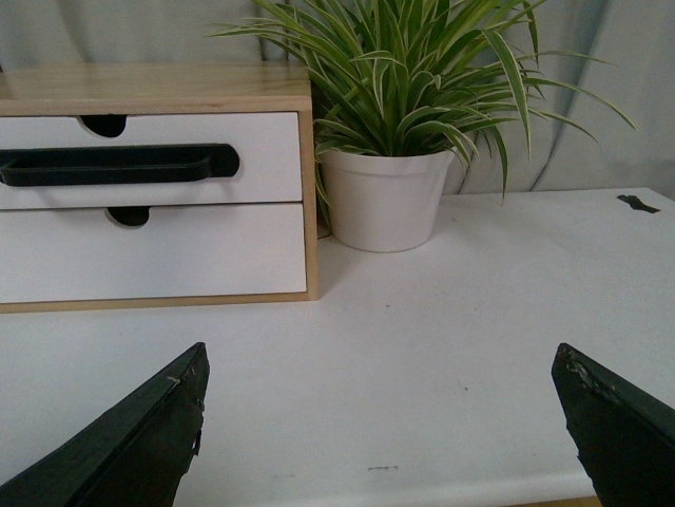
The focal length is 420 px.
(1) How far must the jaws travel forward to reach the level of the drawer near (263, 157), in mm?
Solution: 281
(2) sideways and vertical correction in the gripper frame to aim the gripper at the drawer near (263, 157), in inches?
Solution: left 2.9, down 1.4
